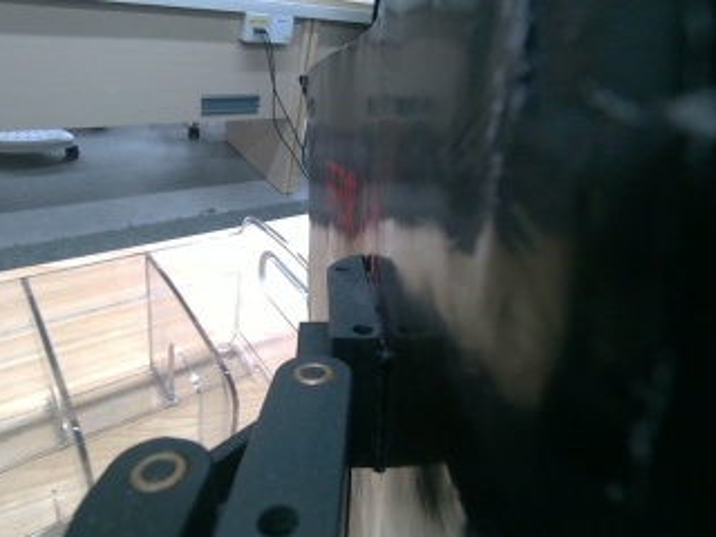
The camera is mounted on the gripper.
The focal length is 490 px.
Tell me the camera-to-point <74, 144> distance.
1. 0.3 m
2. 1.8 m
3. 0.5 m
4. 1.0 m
2

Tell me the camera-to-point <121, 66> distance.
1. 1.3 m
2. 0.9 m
1

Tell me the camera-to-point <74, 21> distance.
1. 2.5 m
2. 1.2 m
2

